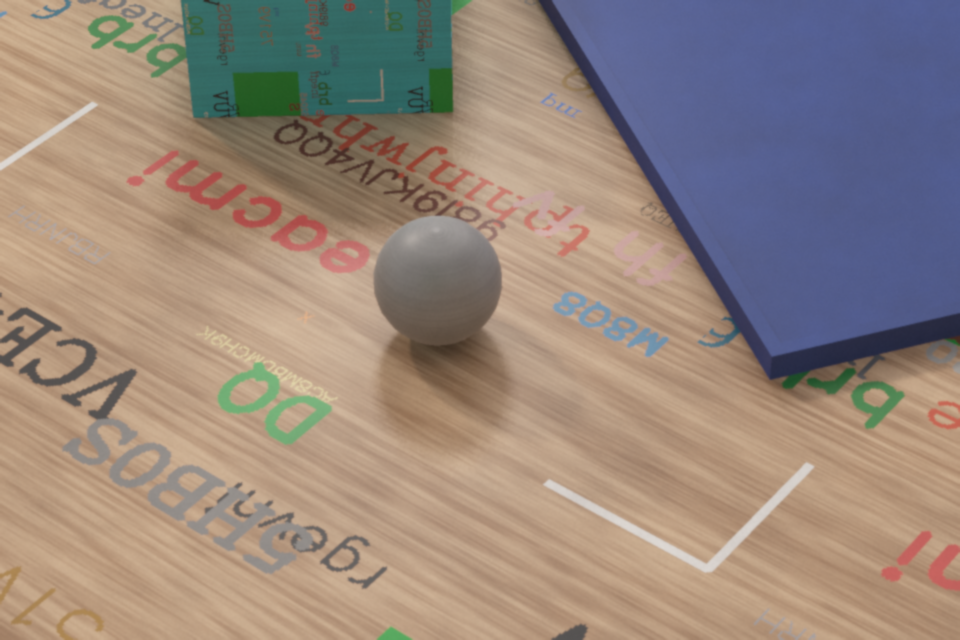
<question>Estimate the camera's range to the ball at (437, 280). Measure in cm. Tell me briefly.</question>
<answer>Approximately 82.6 cm.</answer>
<question>Estimate the camera's range to pixel (158, 27). Measure in cm. Tell me briefly.</question>
<answer>Approximately 99.7 cm.</answer>
<question>Estimate the camera's range to pixel (331, 532). Measure in cm. Tell me briefly.</question>
<answer>Approximately 79.0 cm.</answer>
